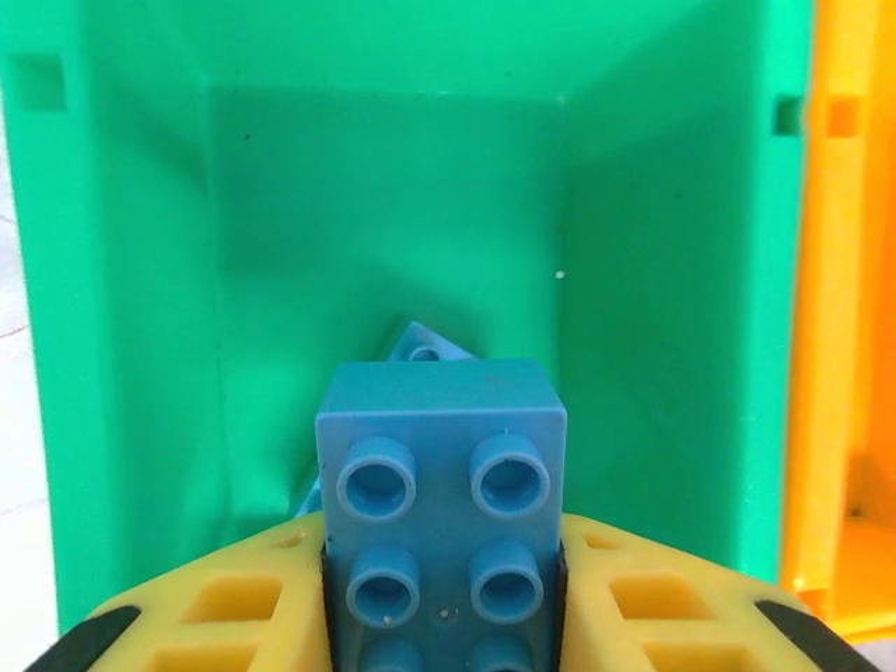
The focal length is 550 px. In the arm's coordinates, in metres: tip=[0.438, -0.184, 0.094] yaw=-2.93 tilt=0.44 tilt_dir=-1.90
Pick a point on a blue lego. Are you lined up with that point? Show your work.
Blue lego: pixel (440, 454)
Going straight down, the gripper lands at: (444, 545)
Error right in the picture ≈ -0.006 m
Error up in the picture ≈ 0.023 m
Picture right, in the arm's axes = (cos(yaw), sin(yaw)) = (cos(-2.93), sin(-2.93)) = (-0.978, -0.210)
Picture up, in the arm's axes = (-sin(yaw), cos(yaw)) = (0.210, -0.978)
Move = error right × picture right + error up × picture up = -0.006 × (-0.978, -0.210) + 0.023 × (0.210, -0.978) = (0.011, -0.021) m
Target = tip + move = (0.438, -0.184) + (0.011, -0.021) = (0.449, -0.205) m
Length of the move = √(0.011² + (-0.021)²) = 0.024 m
Lined up (within 0.02 m)? 0.024 ≥ 0.02, so no
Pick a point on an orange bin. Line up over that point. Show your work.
Orange bin: pixel (857, 262)
Going straight down, the gripper lands at: (444, 545)
Error right in the picture ≈ 0.075 m
Error up in the picture ≈ 0.047 m
Picture right, in the arm's axes = (cos(yaw), sin(yaw)) = (cos(-2.93), sin(-2.93)) = (-0.978, -0.210)
Picture up, in the arm's axes = (-sin(yaw), cos(yaw)) = (0.210, -0.978)
Move = error right × picture right + error up × picture up = 0.075 × (-0.978, -0.210) + 0.047 × (0.210, -0.978) = (-0.063, -0.062) m
Target = tip + move = (0.438, -0.184) + (-0.063, -0.062) = (0.375, -0.246) m
Length of the move = √((-0.063)² + (-0.062)²) = 0.088 m
Already lined up (within 0.02 m)? 0.088 ≥ 0.02, so no
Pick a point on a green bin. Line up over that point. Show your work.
Green bin: pixel (259, 182)
Going straight down, the gripper lands at: (444, 545)
Error right in the picture ≈ -0.034 m
Error up in the picture ≈ 0.072 m
Picture right, in the arm's axes = (cos(yaw), sin(yaw)) = (cos(-2.93), sin(-2.93)) = (-0.978, -0.210)
Picture up, in the arm's axes = (-sin(yaw), cos(yaw)) = (0.210, -0.978)
Move = error right × picture right + error up × picture up = -0.034 × (-0.978, -0.210) + 0.072 × (0.210, -0.978) = (0.048, -0.063) m
Target = tip + move = (0.438, -0.184) + (0.048, -0.063) = (0.486, -0.247) m
Length of the move = √(0.048² + (-0.063)²) = 0.079 m
Already lined up (within 0.02 m)? 0.079 ≥ 0.02, so no
